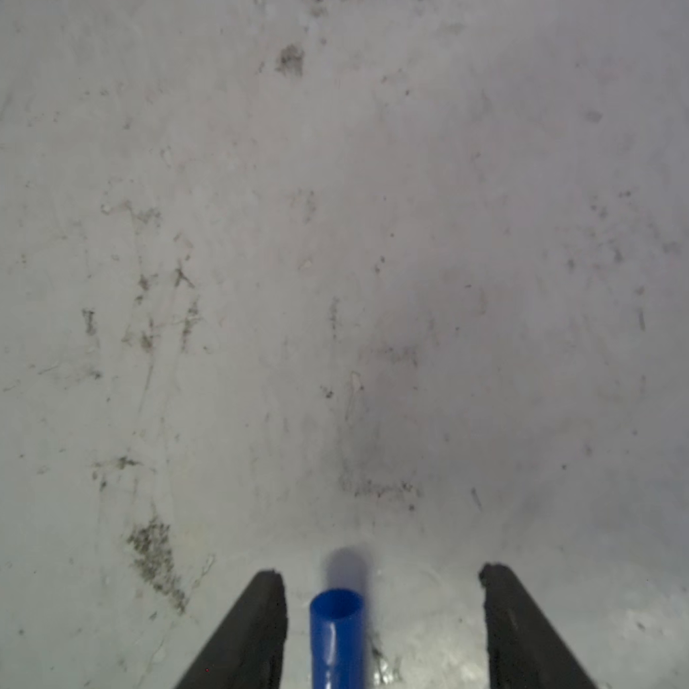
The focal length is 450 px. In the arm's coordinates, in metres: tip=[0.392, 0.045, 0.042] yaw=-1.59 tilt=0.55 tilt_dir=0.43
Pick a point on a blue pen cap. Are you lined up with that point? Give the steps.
Blue pen cap: pixel (337, 660)
Where the gripper would land: (396, 542)
Gap right in the image ≈ -0.013 m
Gap up in the image ≈ -0.024 m
Image right, in the arm's axes = (cos(yaw), sin(yaw)) = (cos(-1.59), sin(-1.59)) = (-0.019, -1.000)
Image up, in the arm's axes = (-sin(yaw), cos(yaw)) = (1.000, -0.019)
Move = gap right × image right + gap up × image up = -0.013 × (-0.019, -1.000) + (-0.024) × (1.000, -0.019) = (-0.024, 0.013) m
Goal = tip + move = (0.392, 0.045) + (-0.024, 0.013) = (0.368, 0.058) m
Distance to move = √((-0.024)² + 0.013²) = 0.027 m
Lined up (within 0.02 m)? 0.027 ≥ 0.02, so no
